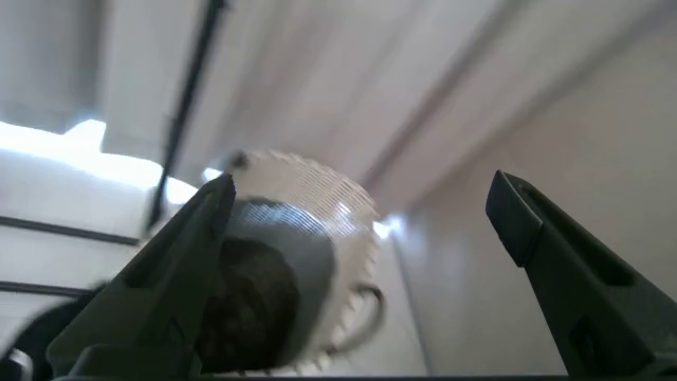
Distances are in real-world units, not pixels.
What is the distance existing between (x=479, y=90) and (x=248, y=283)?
77.8 centimetres

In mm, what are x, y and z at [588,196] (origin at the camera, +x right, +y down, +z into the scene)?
(638, 19, 853)

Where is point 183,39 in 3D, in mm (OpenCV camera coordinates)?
(-317, -310, 708)

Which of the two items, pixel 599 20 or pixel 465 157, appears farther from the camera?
pixel 465 157

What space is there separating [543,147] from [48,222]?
1275 mm

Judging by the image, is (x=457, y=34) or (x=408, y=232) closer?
(x=457, y=34)

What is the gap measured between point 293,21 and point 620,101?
32.67 inches

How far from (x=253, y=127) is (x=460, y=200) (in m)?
0.706

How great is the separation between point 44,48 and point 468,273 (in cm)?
120.1

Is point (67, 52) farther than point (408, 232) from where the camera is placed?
No

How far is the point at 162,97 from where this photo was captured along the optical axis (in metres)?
0.795

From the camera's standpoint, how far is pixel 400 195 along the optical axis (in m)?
1.150

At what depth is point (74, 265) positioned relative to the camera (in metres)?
0.744

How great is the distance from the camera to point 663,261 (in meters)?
0.708

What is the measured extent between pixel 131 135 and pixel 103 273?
1.109 feet

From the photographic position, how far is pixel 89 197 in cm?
83.2

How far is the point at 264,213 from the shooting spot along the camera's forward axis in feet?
2.469

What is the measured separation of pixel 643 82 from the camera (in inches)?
32.49

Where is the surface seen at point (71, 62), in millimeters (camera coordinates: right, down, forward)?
(-569, -270, 728)

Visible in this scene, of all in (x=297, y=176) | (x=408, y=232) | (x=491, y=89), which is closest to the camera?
(x=297, y=176)

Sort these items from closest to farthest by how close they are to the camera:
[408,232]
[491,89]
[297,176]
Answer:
[297,176] < [491,89] < [408,232]

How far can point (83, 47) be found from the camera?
0.711 m

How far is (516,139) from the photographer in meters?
1.041
